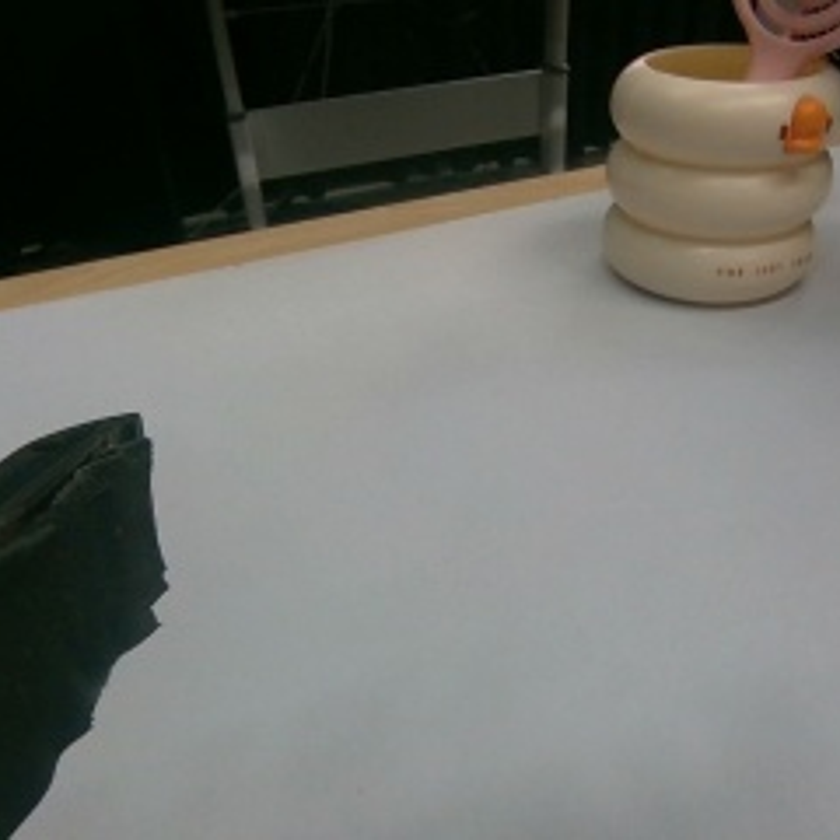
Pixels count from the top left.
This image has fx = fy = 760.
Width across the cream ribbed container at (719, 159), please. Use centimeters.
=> 9.2 centimeters
